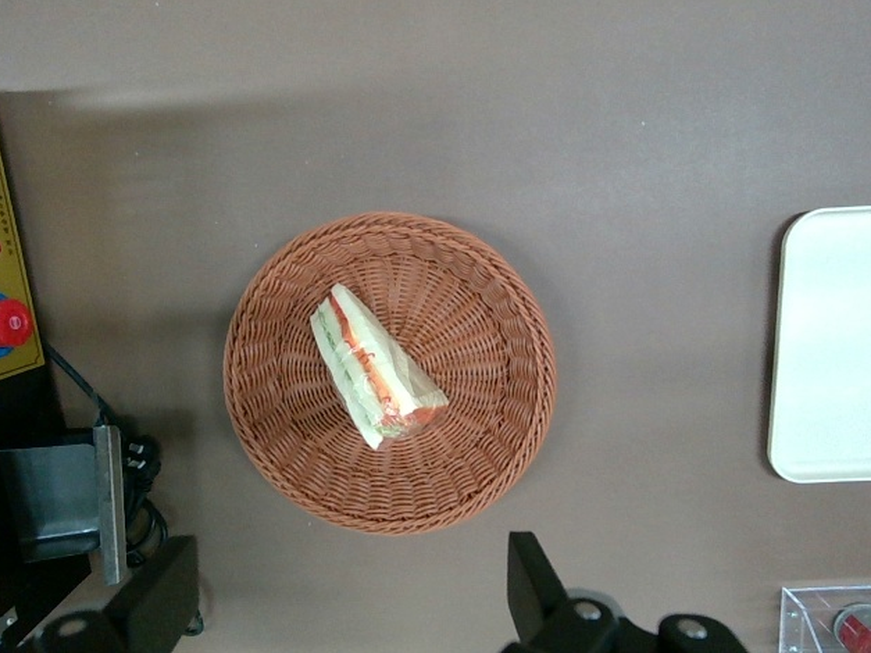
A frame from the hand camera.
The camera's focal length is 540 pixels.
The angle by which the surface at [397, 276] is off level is 3°.
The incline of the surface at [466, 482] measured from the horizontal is 59°.
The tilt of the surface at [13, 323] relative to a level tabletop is 84°.
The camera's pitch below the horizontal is 79°.
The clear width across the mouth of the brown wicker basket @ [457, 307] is 27.3 centimeters.
